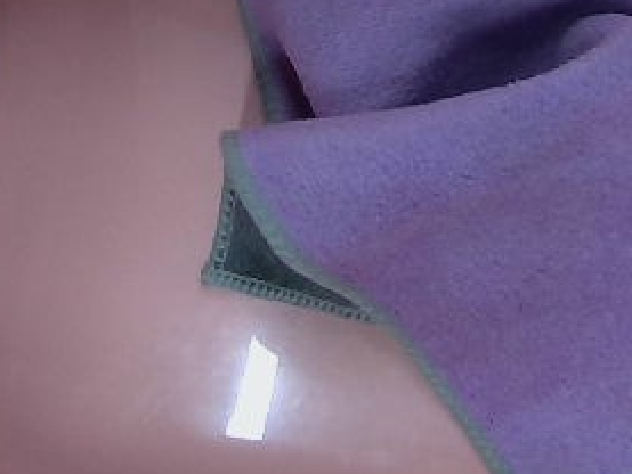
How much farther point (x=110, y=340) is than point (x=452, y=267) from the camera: 0.053 m.
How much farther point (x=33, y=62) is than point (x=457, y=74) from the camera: 0.044 m.
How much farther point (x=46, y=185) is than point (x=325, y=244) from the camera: 0.062 m.
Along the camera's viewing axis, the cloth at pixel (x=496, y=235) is 0.279 m out.
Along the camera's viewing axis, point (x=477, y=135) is 0.255 m out.
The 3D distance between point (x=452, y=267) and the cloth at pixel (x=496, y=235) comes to 0.015 m.
